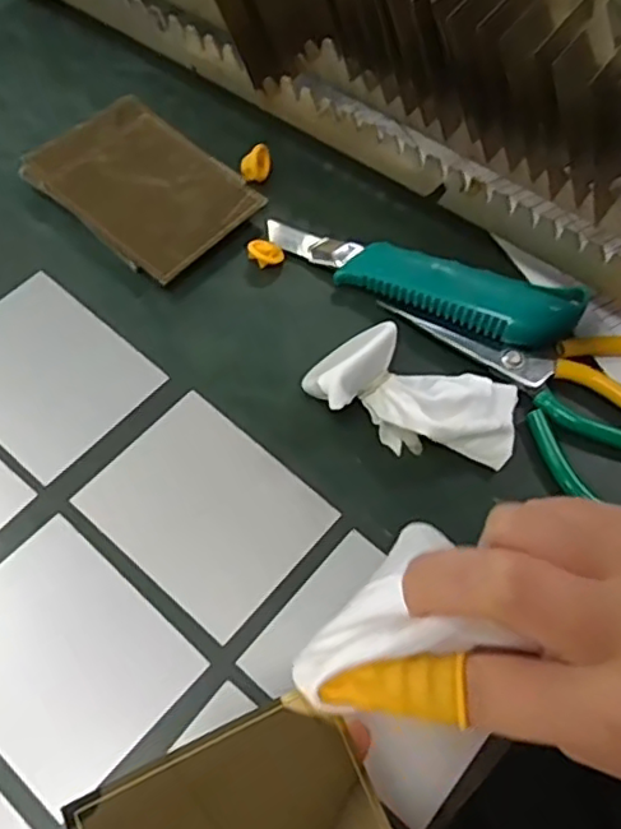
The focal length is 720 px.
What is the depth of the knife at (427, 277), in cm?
39.5
